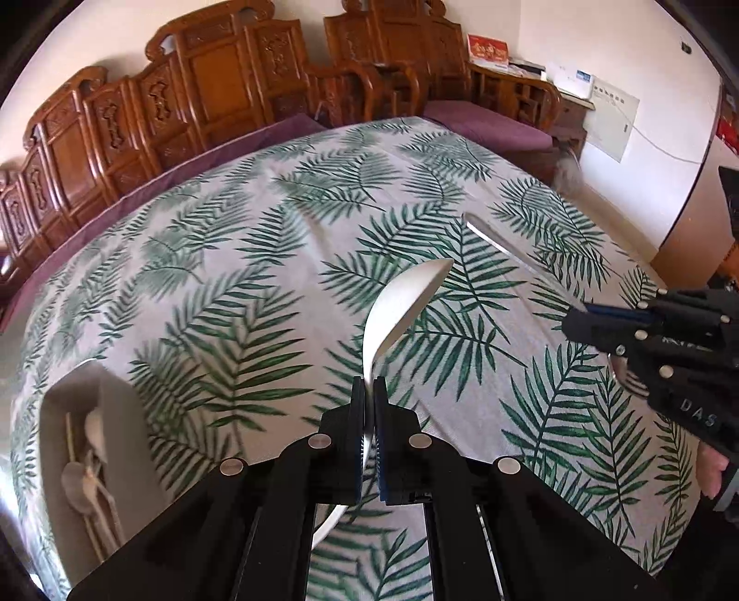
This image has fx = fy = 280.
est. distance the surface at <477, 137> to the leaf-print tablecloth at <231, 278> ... 0.79 m
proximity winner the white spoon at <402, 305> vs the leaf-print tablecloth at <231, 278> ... the white spoon
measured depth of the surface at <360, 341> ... 0.21 m
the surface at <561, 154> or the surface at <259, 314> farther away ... the surface at <561, 154>
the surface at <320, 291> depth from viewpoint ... 0.23 m
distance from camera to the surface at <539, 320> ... 0.21 m
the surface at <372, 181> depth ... 0.34 m
